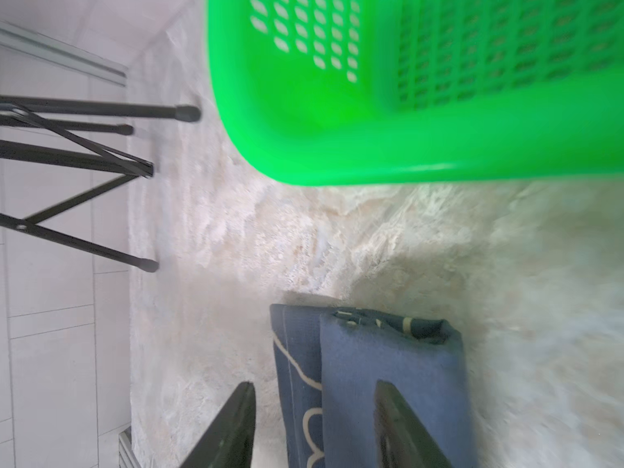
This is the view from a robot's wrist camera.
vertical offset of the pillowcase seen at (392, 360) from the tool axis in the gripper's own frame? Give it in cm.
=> Shift 3.6 cm down.
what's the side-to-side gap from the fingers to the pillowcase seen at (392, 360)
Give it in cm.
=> That's 4.0 cm right.
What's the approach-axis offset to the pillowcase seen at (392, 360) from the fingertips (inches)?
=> 1.6 in more.
